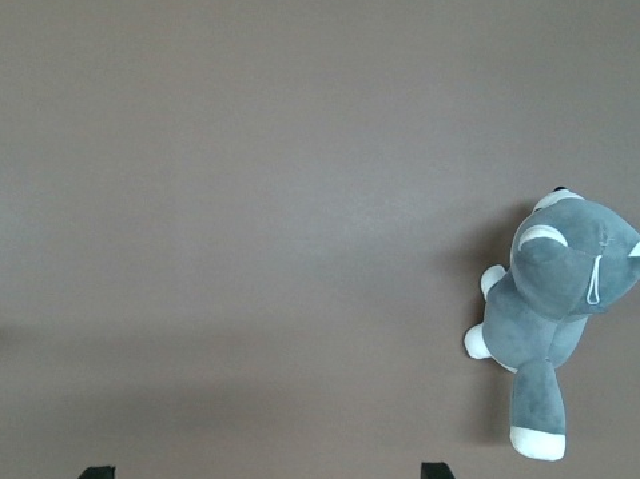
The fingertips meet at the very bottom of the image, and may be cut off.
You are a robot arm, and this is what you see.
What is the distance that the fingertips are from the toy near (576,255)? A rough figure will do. 16 inches.
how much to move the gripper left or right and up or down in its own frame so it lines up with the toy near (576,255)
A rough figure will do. Right 10 inches, up 2 inches.
